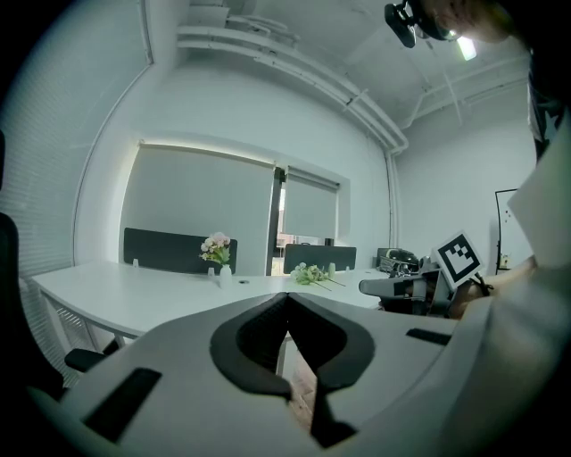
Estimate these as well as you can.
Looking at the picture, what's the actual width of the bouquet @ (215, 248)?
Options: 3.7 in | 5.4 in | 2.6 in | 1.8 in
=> 5.4 in
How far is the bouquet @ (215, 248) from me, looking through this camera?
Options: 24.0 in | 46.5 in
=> 24.0 in
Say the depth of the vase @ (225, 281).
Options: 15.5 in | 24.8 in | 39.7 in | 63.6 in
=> 24.8 in
